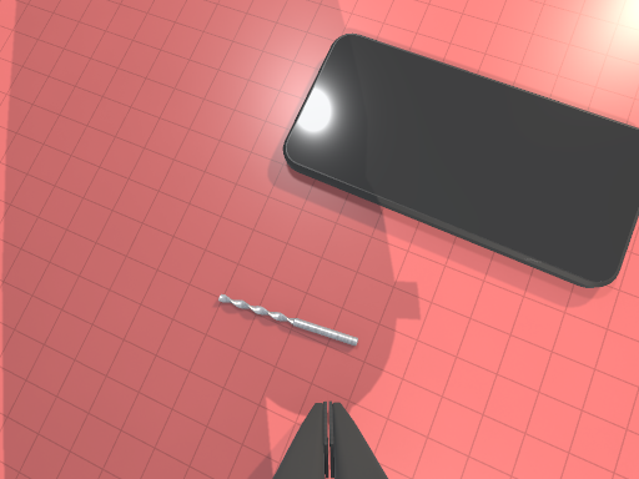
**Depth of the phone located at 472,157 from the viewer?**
Around 17.1 cm

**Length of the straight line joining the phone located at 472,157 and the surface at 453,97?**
Around 2.9 cm

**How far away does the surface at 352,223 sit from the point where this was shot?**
Around 17.8 cm

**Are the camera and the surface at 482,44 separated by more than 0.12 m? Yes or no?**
Yes

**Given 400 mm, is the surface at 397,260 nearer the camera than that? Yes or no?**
Yes

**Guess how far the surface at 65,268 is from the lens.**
Around 18.7 cm

